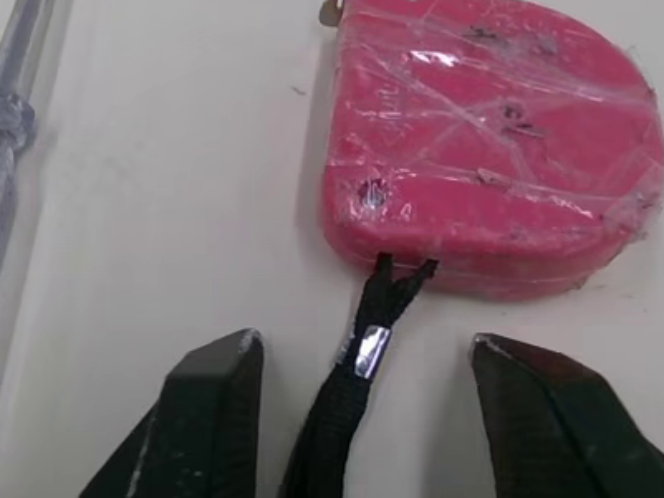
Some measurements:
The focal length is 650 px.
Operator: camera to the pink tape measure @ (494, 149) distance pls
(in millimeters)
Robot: It's roughly 110 millimeters from the lens.
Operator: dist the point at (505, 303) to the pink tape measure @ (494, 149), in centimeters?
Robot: Roughly 2.7 centimeters in a straight line.
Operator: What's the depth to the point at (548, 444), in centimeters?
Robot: 7.9 centimeters or so.
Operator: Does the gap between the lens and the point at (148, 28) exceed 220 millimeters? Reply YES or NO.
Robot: NO
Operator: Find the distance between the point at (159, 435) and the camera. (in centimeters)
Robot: 7.5 centimeters, roughly.
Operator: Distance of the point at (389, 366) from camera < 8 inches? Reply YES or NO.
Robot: YES
